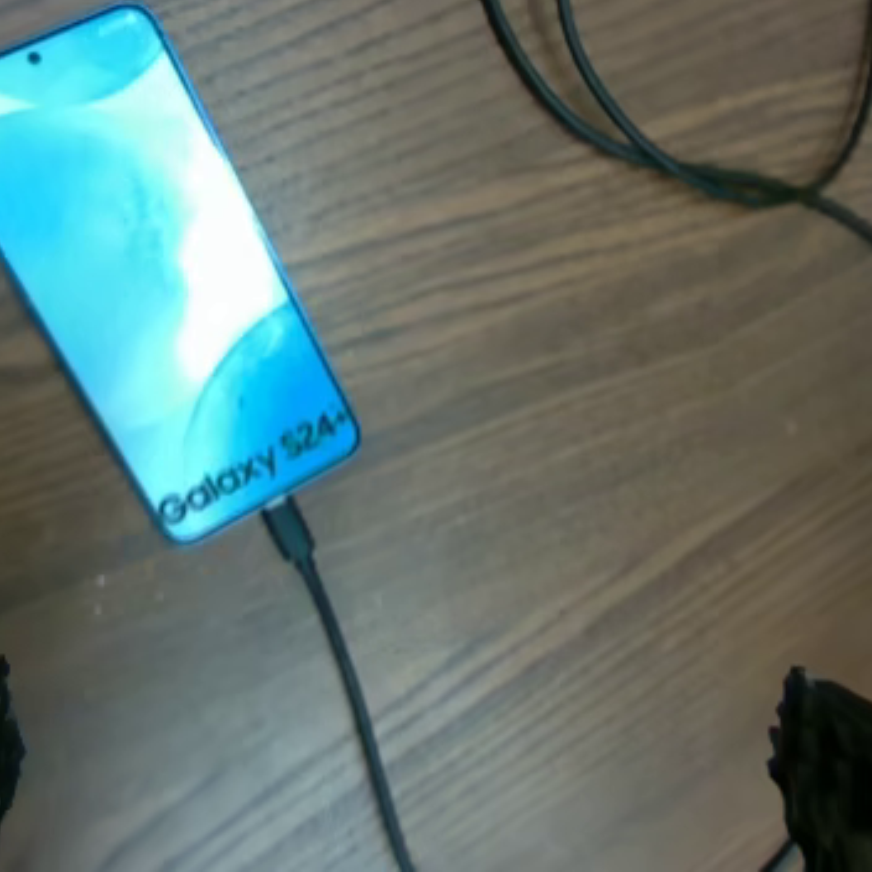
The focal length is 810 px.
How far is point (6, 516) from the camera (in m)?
0.256
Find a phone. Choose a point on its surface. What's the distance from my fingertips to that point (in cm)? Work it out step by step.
Where the fingertips would meet: pixel (395, 712), depth ≈ 9.5 cm
Phone: pixel (68, 130), depth ≈ 23.8 cm
Forward = object depth - fingertip depth = 23.8 - 9.5 = 14.3 cm
Right of the fingertips ≈ -9.9 cm
Down from the fingertips ≈ -12.2 cm
Distance = sqrt(forward^2 + right^2 + down^2) = sqrt(14.3^2 + (-9.9)^2 + (-12.2)^2) = 21.2 cm
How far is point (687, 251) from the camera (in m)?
0.321
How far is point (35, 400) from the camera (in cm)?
25.4
